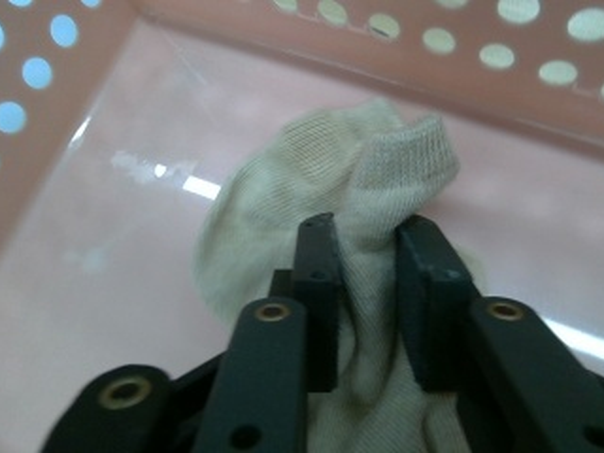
- how far apart the pink perforated basket at pixel (46, 234) and the beige sock at pixel (310, 189)
(Unit: cm) Format: JSON
- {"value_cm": 8.8}
- how far apart the point at (65, 151) and the point at (603, 346)
(Unit: cm) Format: JSON
- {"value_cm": 16.8}
- how far apart the point at (538, 82) and the point at (268, 61)
(Unit: cm) Format: JSON
- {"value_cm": 8.1}
- how far apart the point at (372, 431) and the point at (284, 234)
(Unit: cm) Format: JSON
- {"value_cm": 4.8}
- Distance of the point at (268, 61) from the lens? (Unit: cm) Format: JSON
- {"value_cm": 13.4}
- the point at (65, 151) further from lens than the point at (603, 346)
Format: JSON
- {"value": true}
- Determine whether the beige sock at pixel (310, 189) is located at a distance greater than 6 cm from the camera. Format: JSON
- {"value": true}
- Can you tell how far the pink perforated basket at pixel (46, 234) is from the camera? (Unit: cm) Format: JSON
- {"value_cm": 13.3}
